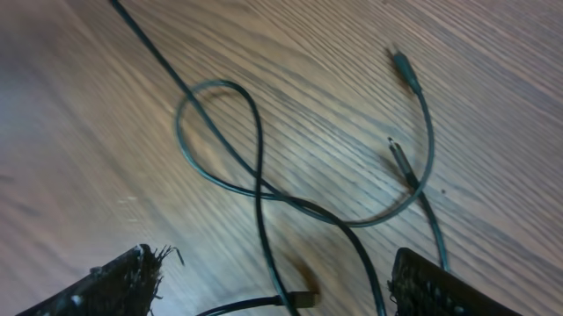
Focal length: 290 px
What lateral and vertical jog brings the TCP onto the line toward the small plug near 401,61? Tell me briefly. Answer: 10.2 cm right and 4.5 cm up in the gripper frame.
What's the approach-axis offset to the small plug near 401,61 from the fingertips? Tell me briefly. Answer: Roughly 17.9 cm.
